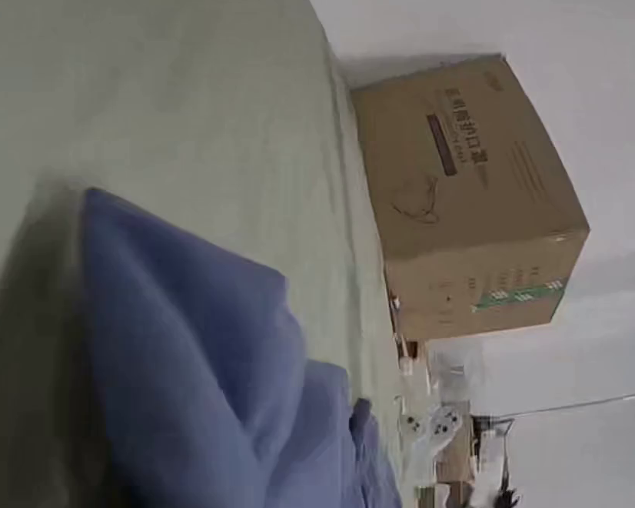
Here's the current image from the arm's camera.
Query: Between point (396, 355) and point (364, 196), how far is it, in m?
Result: 0.333
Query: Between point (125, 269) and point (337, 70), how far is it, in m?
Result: 1.072
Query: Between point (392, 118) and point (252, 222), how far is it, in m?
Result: 1.058
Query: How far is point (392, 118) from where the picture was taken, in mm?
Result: 1194
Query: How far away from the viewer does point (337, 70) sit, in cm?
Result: 105.5
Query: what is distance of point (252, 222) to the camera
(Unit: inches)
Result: 9.1
